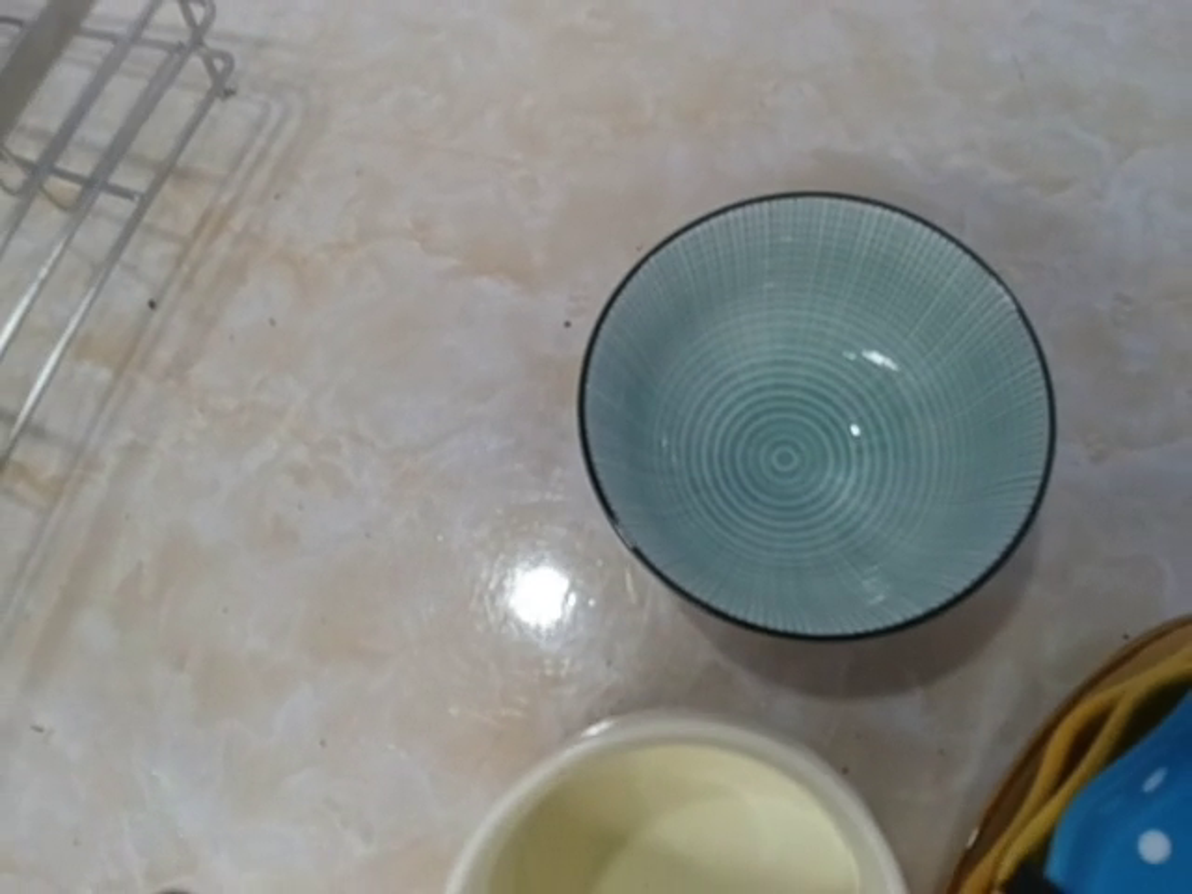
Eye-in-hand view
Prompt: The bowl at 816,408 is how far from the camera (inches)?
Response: ~10.2 inches

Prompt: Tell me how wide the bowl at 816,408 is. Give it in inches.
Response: ~4.4 inches

